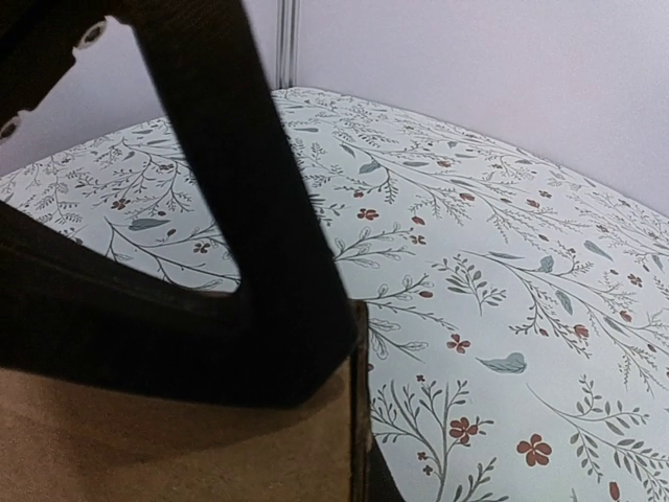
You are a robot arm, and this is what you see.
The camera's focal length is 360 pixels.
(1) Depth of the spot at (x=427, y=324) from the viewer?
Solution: I'd estimate 7.2in.
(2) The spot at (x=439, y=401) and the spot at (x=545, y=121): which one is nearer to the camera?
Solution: That's the spot at (x=439, y=401).
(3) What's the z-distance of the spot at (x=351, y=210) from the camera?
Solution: Looks like 10.8in.
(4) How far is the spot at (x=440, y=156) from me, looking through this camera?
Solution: It's roughly 15.3in from the lens.
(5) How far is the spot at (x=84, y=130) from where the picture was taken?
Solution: It's 16.1in away.
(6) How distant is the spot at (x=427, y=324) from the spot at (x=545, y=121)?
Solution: About 16.0in.
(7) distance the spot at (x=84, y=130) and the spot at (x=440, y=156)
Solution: Close to 19.3in.
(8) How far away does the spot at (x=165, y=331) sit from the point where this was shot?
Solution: The spot at (x=165, y=331) sits about 1.3in away.
